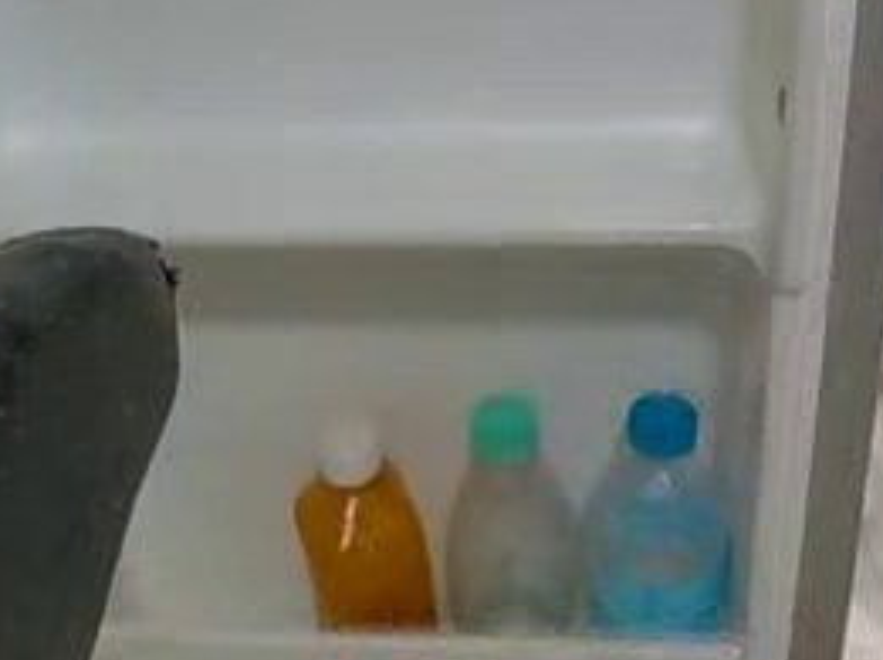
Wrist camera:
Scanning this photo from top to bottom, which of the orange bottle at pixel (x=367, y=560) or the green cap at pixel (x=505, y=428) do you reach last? the orange bottle
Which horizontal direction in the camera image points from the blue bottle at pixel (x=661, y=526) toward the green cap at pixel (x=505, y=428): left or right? left
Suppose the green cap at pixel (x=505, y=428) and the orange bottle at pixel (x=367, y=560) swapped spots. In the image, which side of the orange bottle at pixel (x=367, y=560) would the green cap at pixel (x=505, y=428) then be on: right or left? left
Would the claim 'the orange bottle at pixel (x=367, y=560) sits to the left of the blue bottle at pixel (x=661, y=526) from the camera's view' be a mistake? no
